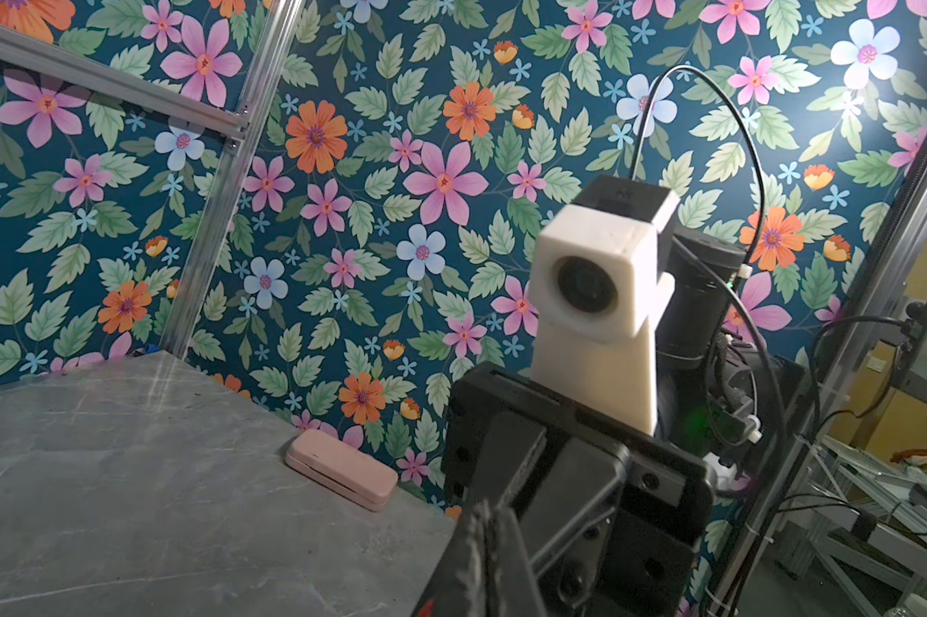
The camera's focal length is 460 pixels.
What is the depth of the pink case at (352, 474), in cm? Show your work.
True size: about 16.5 cm
Opposite edges: (292, 442), (391, 495)
Apparent size = sqrt((391 - 292)^2 + (495 - 442)^2) = 112 px
Depth = focal length * true size / apparent size = 460 * 16.5 / 112 = 67.8 cm
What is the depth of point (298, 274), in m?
0.84
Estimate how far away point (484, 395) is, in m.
0.18
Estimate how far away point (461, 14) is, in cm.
75.2
